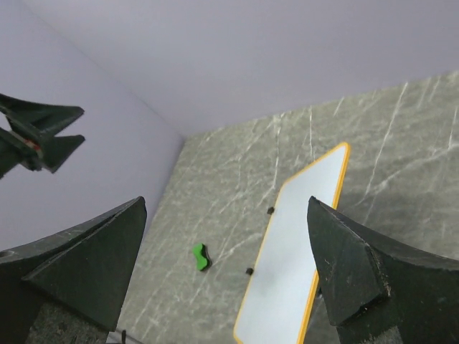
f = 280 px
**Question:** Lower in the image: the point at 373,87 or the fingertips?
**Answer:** the fingertips

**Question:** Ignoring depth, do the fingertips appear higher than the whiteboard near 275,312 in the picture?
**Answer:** yes

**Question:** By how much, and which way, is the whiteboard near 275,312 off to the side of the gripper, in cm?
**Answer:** 6.5 centimetres to the right

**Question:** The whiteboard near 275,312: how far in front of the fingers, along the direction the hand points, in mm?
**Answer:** 25 millimetres

